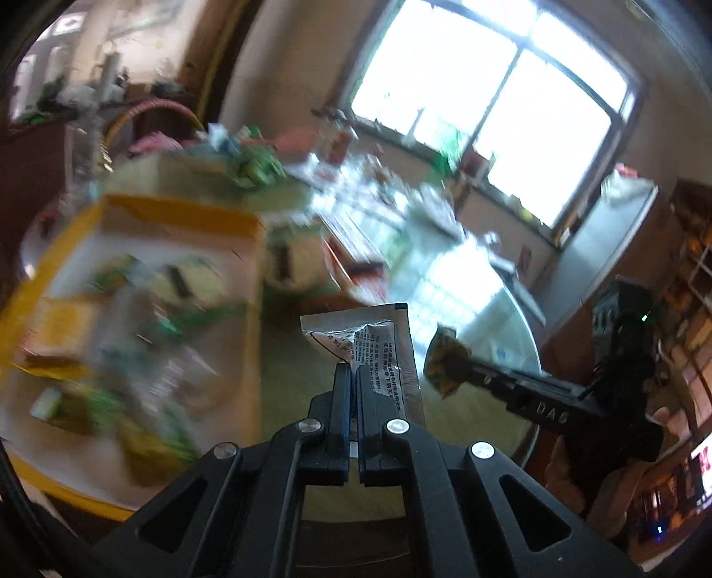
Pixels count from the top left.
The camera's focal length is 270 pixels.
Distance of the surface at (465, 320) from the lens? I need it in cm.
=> 45.9 cm
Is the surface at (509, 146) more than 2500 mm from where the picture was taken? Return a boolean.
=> false
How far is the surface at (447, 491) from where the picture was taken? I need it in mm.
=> 49 mm
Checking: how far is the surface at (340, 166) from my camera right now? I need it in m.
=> 0.827 m
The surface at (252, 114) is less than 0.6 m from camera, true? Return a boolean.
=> false
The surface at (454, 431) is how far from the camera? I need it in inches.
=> 11.1 in
